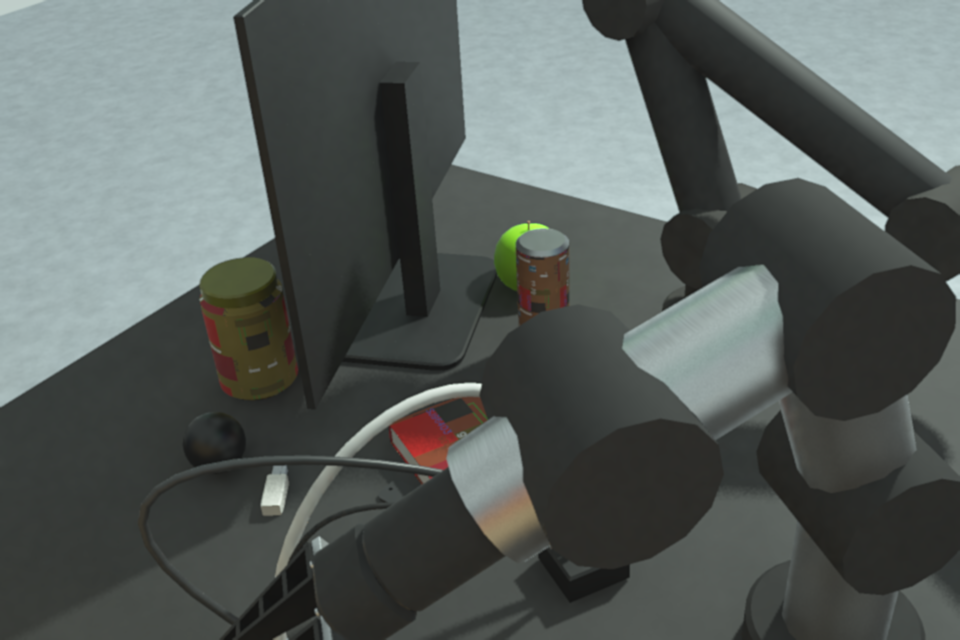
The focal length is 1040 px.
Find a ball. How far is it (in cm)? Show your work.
Pixel: (213, 439)
Opposite edges: (183, 443), (243, 432)
Apparent size = √((243 − 183)² + (443 − 432)²) = 61 px
Real size ≈ 5.3 cm
Depth = focal length × real size ÷ apparent size = 1040 × 5.3 ÷ 61 = 90.4 cm
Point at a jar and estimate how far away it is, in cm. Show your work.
Pixel: (248, 328)
Opposite edges: (232, 259), (266, 397)
Apparent size = √((266 − 232)² + (397 − 259)²) = 142 px
Real size ≈ 14.3 cm
Depth = focal length × real size ÷ apparent size = 1040 × 14.3 ÷ 142 = 104.7 cm
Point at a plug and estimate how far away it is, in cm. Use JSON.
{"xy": [275, 491], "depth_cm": 92.5}
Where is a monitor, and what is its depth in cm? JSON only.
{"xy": [362, 178], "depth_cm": 97.8}
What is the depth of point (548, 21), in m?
4.76
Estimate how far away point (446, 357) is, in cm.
108.2
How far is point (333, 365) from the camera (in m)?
0.94
